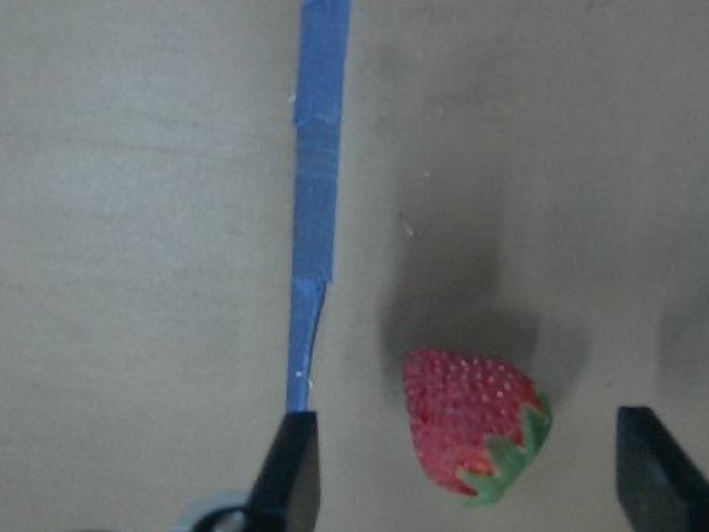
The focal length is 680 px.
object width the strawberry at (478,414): 36mm.
